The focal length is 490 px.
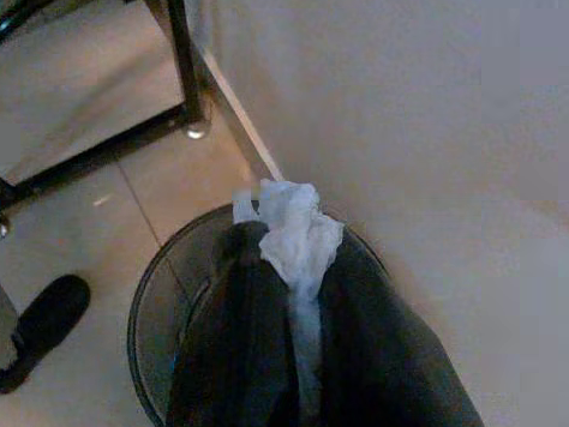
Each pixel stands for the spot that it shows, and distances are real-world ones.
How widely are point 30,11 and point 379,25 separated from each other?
348 millimetres

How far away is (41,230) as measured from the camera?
0.708 metres

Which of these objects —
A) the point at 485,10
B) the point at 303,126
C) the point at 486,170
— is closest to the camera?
the point at 485,10

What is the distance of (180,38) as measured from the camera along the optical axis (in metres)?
0.602

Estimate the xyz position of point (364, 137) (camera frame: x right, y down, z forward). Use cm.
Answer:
(6.1, -5.9, 37.9)

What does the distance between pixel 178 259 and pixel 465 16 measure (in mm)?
328

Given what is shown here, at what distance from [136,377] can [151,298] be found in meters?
0.073

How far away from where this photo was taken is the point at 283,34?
43.8 cm

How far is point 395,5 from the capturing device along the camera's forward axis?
27.3cm

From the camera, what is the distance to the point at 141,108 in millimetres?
732

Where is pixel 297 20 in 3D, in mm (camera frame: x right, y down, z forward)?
(10, -158, 399)

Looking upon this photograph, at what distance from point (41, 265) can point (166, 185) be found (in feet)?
0.718

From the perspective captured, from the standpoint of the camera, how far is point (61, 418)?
2.026 ft

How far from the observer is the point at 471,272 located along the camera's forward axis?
32.0 cm

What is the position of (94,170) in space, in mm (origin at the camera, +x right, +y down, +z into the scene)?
(-300, -67, 744)

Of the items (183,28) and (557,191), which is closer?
(557,191)

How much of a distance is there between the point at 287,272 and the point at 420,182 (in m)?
0.274

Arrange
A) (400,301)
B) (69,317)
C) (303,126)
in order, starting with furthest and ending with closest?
1. (69,317)
2. (303,126)
3. (400,301)

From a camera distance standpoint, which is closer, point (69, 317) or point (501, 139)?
point (501, 139)

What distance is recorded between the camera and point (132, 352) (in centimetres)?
43.2

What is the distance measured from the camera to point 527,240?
0.255m

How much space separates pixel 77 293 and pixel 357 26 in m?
0.538
